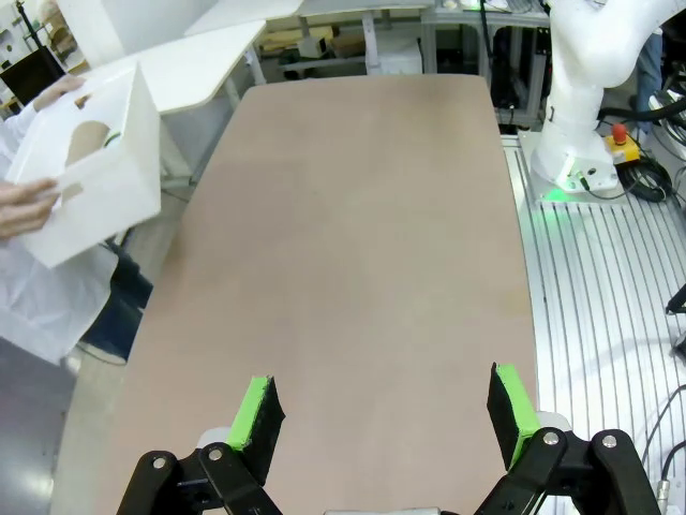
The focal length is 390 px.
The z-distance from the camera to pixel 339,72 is 2.24 m.
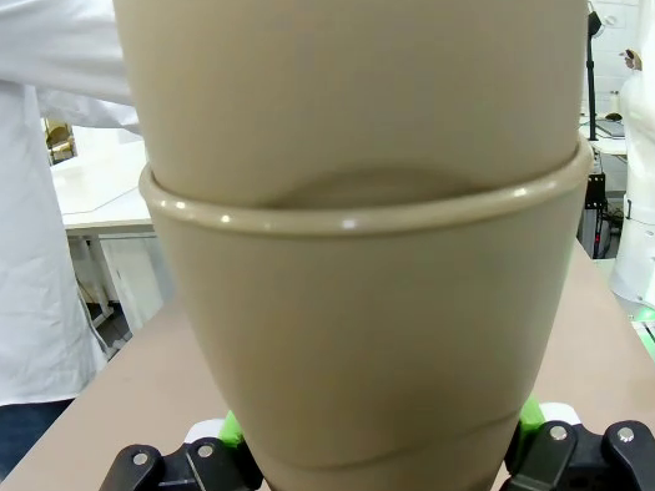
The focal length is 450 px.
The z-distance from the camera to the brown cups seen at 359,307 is 0.06 m.
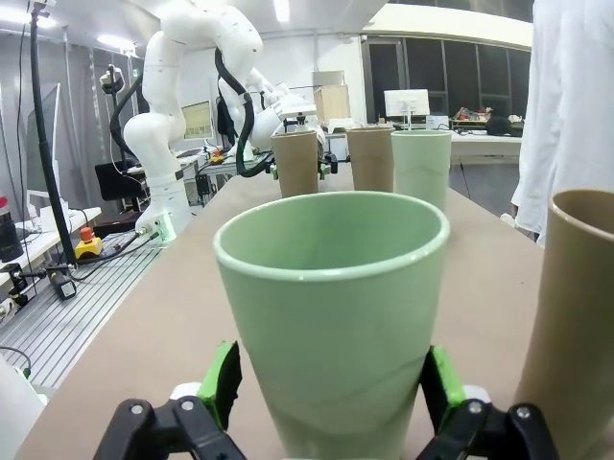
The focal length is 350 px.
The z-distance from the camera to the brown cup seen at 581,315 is 0.11 m.
